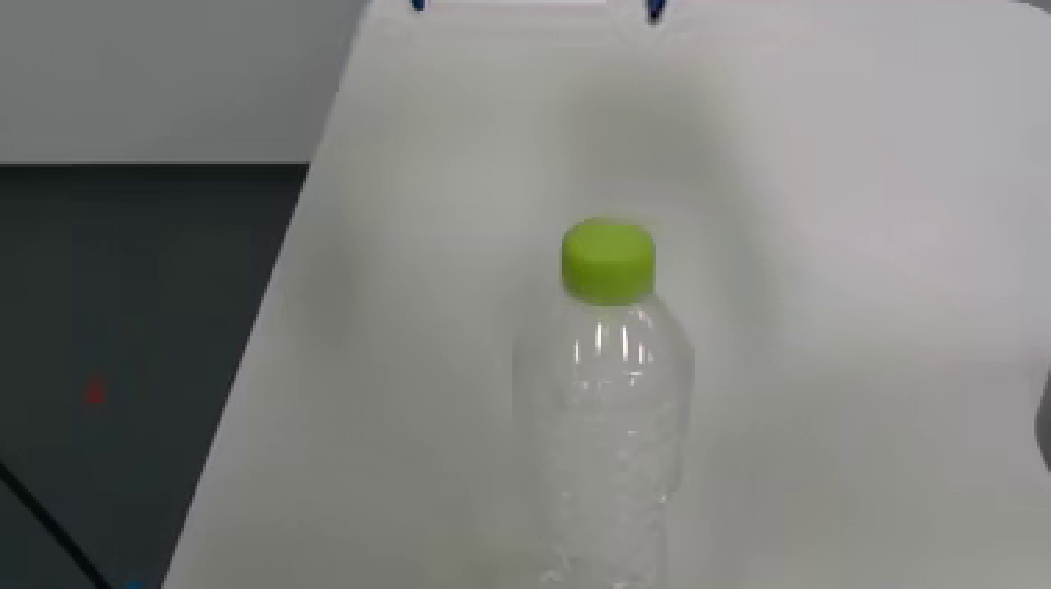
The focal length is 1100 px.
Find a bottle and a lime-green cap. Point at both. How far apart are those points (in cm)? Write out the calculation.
Bottle: at (601, 393), depth: about 34.1 cm
Lime-green cap: at (590, 265), depth: about 32.4 cm
Difference in the image plane: about 3.8 cm
Depth difference = 34.1 - 32.4 = 1.7 cm
Distance = sqrt(difference in the image plane^2 + depth difference^2) = sqrt(3.8^2 + 1.7^2) = 4.2 cm
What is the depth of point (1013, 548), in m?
0.499
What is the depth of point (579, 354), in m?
0.338
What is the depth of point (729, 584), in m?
0.474
